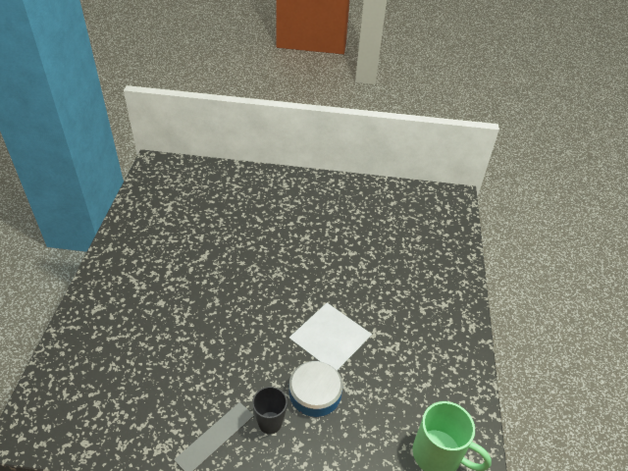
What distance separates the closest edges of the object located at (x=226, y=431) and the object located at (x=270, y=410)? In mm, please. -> 10
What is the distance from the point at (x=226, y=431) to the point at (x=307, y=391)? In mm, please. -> 138
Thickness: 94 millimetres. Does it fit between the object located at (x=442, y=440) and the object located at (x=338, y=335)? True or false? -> true
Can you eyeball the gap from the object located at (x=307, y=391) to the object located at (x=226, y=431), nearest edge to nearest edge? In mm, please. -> 62
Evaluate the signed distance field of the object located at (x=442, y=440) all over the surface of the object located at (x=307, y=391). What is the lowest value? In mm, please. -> 128
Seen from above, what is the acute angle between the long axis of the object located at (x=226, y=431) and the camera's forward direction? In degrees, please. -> 40
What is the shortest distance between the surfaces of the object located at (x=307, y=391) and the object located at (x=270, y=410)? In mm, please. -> 23
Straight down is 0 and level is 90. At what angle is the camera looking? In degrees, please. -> 44
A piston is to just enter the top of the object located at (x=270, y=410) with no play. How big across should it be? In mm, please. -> 47
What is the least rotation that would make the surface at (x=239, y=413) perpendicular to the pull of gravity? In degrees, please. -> 0
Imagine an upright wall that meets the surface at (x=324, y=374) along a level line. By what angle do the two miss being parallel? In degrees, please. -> 90
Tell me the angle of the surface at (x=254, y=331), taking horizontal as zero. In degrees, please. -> 0
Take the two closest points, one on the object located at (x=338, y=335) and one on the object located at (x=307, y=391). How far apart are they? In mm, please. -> 10
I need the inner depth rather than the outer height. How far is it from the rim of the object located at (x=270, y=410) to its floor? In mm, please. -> 63
